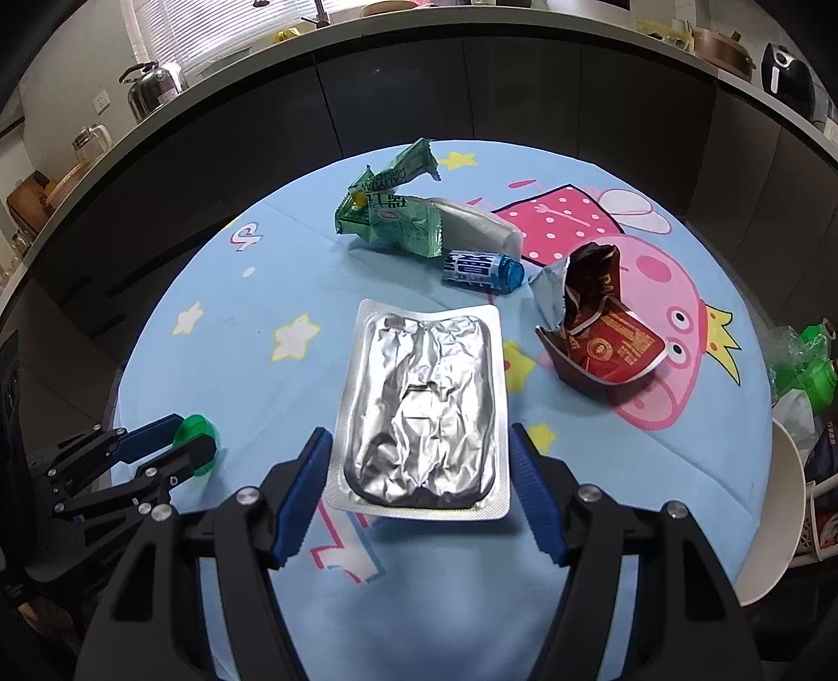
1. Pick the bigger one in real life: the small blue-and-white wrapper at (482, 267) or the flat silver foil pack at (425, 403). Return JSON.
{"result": "flat silver foil pack"}
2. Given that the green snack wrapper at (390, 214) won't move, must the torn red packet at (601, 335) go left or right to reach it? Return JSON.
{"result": "left"}
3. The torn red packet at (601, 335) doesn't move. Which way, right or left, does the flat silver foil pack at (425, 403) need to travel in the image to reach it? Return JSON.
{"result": "right"}
